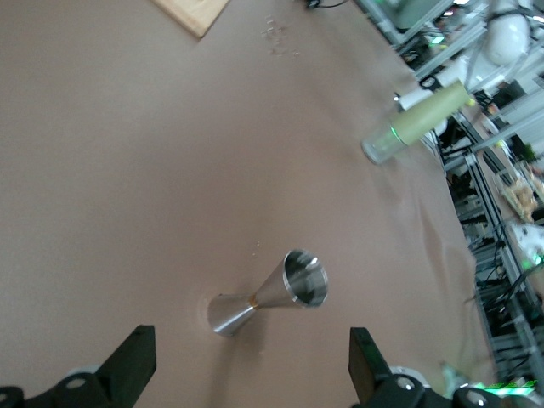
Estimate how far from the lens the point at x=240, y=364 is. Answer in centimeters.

30.9 centimetres

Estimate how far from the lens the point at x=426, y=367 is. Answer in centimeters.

51.8 centimetres

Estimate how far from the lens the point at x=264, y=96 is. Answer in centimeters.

57.4 centimetres

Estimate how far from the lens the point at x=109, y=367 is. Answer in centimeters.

11.5 centimetres

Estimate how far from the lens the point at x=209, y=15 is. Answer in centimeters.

54.1 centimetres

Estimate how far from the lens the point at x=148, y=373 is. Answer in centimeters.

14.2 centimetres

